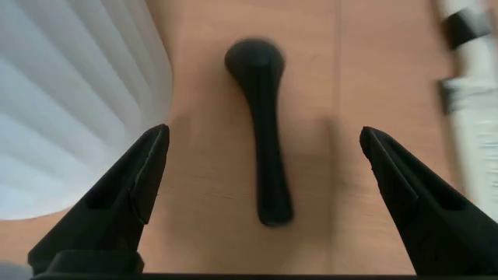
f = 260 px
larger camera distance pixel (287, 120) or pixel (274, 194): Pixel (287, 120)
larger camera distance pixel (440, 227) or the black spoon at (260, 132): The black spoon at (260, 132)
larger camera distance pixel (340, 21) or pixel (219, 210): Pixel (340, 21)
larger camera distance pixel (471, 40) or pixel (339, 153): Pixel (471, 40)
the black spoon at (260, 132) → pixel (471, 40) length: 23.5 cm
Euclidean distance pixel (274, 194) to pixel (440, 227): 11.1 cm
